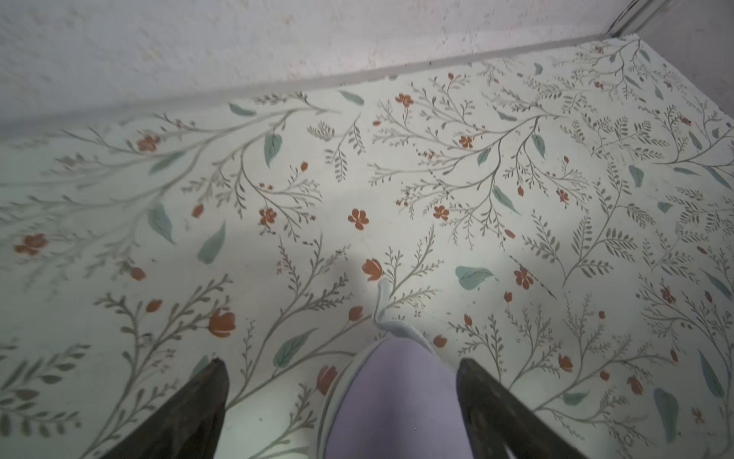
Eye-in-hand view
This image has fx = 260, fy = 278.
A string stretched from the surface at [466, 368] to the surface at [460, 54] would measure 37.2 centimeters.
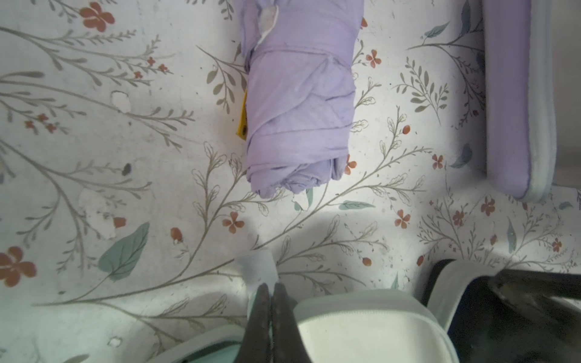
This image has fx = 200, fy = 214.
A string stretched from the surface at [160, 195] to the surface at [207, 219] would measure 2.8 centimeters.
